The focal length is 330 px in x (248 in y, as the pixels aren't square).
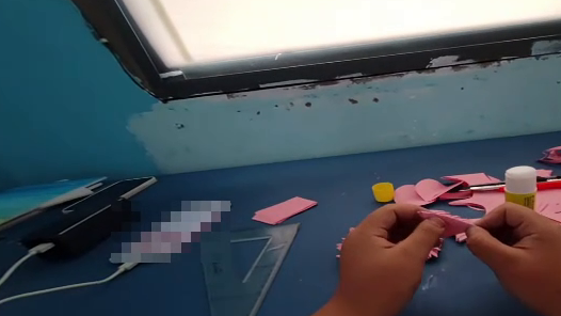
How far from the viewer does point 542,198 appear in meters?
0.347

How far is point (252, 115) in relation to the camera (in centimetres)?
84.8

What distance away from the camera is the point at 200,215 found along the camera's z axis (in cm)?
58.2

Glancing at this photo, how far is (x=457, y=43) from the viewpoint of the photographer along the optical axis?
624mm

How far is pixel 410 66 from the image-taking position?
2.242 ft

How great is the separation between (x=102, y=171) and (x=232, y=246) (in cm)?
62.6

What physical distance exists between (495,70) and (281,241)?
617 millimetres

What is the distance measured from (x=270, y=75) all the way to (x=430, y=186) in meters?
0.497

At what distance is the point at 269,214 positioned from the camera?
53.1 centimetres

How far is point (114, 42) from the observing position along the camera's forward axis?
85.2 cm

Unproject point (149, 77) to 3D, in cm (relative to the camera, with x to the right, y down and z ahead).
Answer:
(-24.3, -21.2, 86.8)

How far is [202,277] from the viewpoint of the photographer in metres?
0.405

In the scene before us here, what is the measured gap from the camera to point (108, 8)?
0.815 metres

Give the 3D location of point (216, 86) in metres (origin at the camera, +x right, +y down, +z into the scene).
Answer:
(-0.118, -0.197, 0.845)

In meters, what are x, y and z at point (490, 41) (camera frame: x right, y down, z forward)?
(0.399, -0.312, 0.598)
